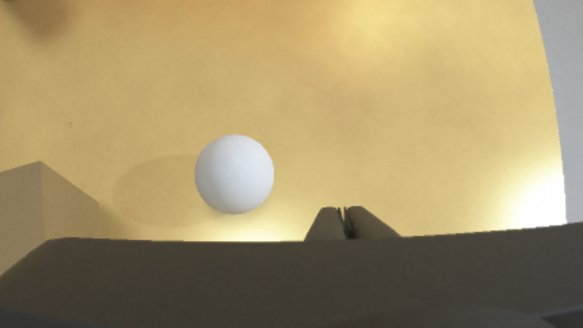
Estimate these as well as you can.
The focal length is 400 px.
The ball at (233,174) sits 17.8cm from the camera.
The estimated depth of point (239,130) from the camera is 22.7cm.
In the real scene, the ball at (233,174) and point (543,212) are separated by 19.7cm, point to point.
